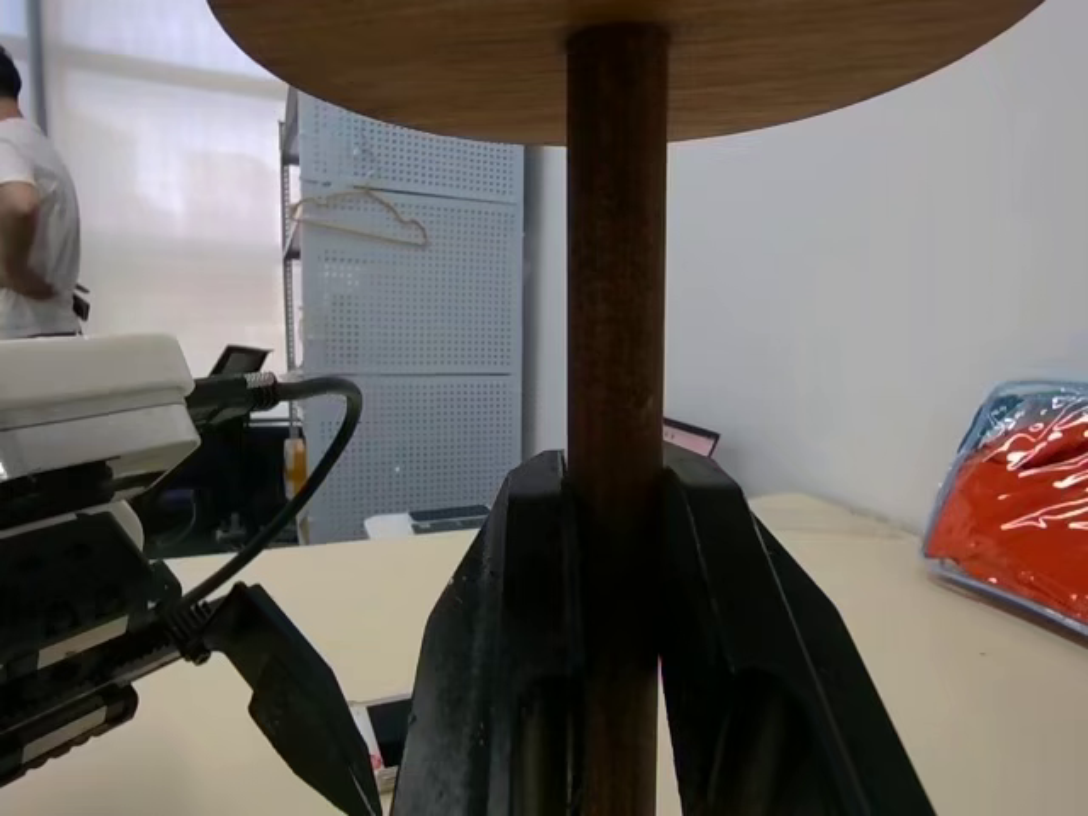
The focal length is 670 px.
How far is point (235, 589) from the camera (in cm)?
17.8
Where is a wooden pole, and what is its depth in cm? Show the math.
Location: (617, 63)
Endpoints: (568, 419), (662, 419)
Span in pixels = 662 − 568 = 94 px
Physical span ≈ 1.2 cm
Depth = focal length × physical span / span in pixels = 670 × 1.2 / 94 = 8.6 cm
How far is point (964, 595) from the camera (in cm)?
57.5
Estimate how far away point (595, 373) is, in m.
0.08
